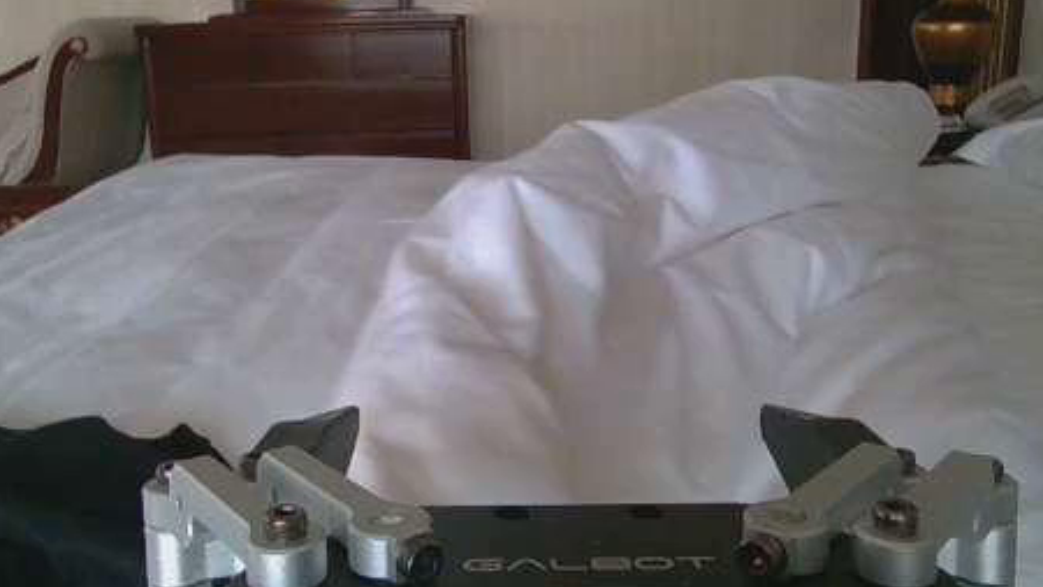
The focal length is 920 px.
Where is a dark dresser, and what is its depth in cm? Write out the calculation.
Position in the image: (309, 77)
Edge pixels: (147, 82), (464, 82)
Span in pixels = 464 - 147 = 317 px
True span ≈ 111.8 cm
Depth = focal length · true span / span in pixels = 920 · 111.8 / 317 = 324.5 cm
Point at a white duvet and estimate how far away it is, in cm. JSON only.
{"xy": [578, 330], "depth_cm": 38.5}
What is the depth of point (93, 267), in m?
1.072
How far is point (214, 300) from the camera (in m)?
0.952
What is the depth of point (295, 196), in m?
1.423
